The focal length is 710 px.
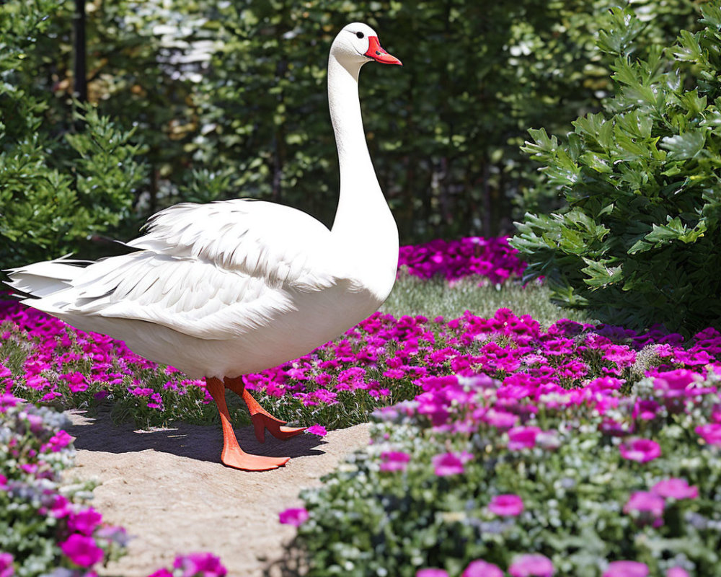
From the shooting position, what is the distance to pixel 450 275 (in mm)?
7887

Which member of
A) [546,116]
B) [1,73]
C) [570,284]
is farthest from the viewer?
[546,116]

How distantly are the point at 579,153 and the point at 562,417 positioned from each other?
2.73 meters

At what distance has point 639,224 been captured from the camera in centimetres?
454

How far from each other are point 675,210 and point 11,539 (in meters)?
4.07

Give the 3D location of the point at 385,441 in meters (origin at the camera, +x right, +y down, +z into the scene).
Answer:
(0.09, 0.58, 2.70)

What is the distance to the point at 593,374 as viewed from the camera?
430 centimetres

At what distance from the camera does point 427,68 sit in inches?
407

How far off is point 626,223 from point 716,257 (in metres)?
0.59

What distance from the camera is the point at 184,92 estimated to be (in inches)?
452

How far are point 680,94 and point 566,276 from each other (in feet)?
4.69

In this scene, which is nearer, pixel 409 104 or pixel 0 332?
pixel 0 332

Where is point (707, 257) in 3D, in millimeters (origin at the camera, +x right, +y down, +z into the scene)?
(2178, -192, 4434)

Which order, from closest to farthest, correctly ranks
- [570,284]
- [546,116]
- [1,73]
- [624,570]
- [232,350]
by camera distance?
1. [624,570]
2. [232,350]
3. [570,284]
4. [1,73]
5. [546,116]

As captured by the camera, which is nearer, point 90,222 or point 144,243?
point 144,243

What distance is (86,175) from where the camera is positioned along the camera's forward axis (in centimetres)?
826

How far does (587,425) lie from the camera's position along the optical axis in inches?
102

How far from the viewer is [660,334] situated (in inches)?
181

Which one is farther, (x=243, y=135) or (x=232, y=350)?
(x=243, y=135)

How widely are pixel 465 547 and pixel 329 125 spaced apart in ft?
28.6

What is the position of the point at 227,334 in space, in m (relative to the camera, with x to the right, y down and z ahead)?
(-0.68, 0.24, 3.63)

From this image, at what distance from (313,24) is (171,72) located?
298 centimetres

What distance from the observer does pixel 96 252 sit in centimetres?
944
